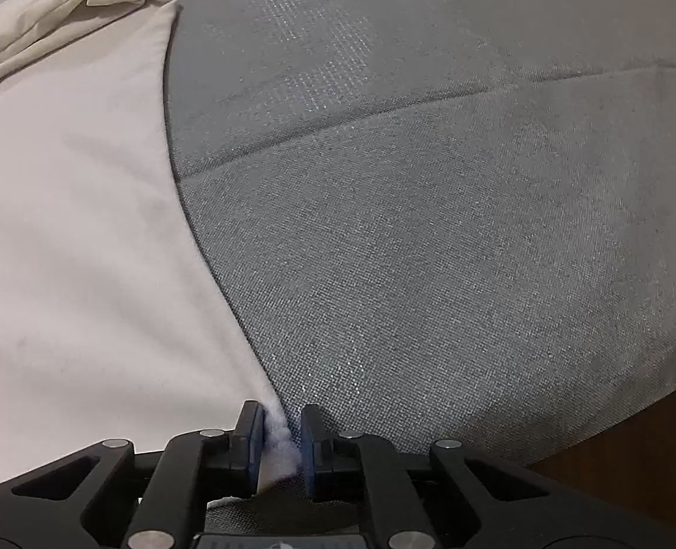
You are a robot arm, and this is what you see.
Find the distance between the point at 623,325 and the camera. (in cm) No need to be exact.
17 centimetres
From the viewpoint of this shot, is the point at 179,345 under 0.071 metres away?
No
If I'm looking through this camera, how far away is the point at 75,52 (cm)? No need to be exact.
26 centimetres
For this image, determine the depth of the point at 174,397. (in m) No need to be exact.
0.17 metres
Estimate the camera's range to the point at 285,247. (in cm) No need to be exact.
19 centimetres
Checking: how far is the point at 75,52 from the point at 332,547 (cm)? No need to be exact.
36 centimetres
